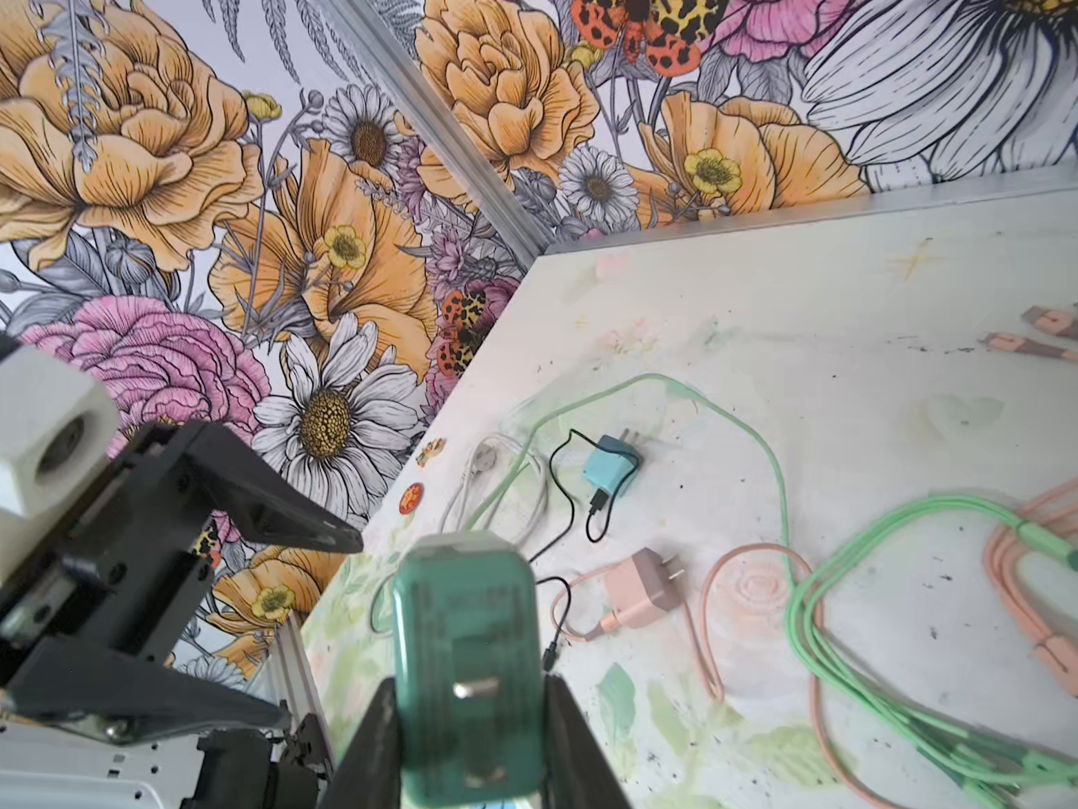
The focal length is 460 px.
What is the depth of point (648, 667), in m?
0.345
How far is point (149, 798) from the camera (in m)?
0.383
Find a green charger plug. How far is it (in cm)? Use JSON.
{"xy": [466, 590], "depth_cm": 8.3}
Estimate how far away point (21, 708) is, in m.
0.139
